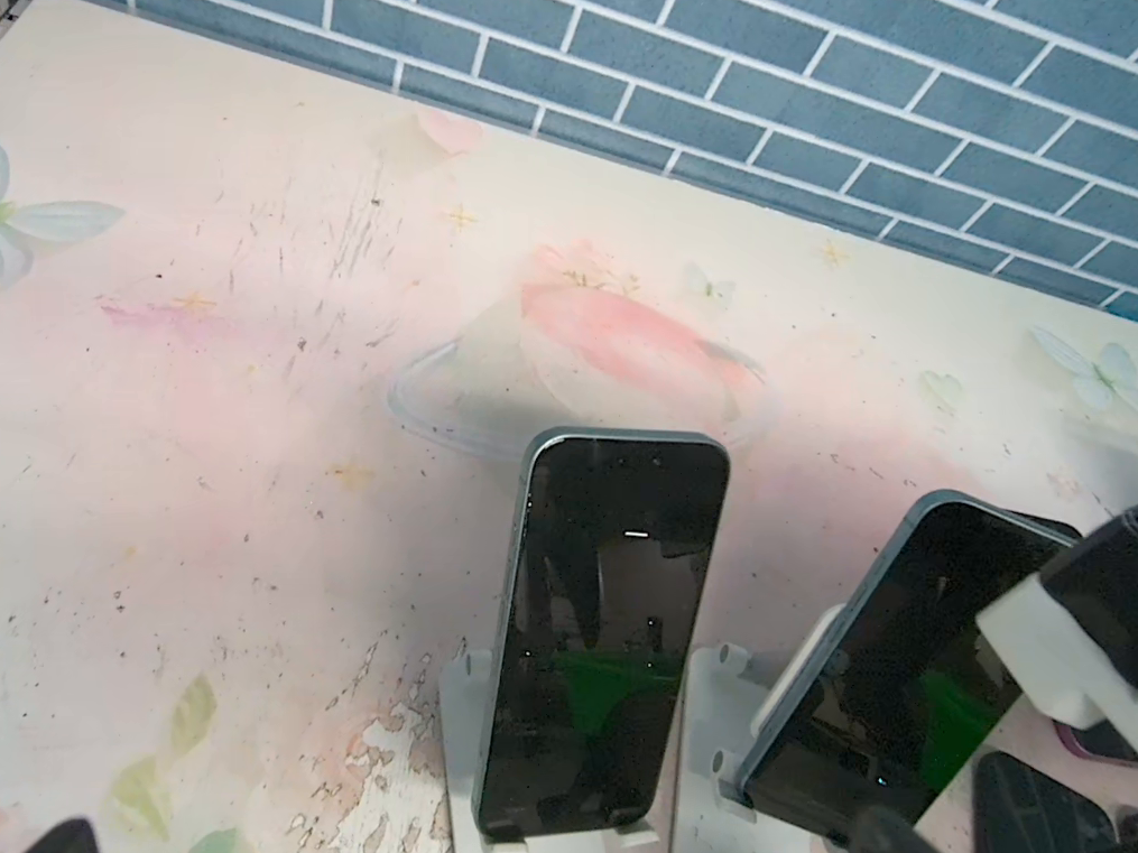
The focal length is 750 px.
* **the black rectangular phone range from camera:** 26 cm.
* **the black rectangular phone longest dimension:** 15 cm.
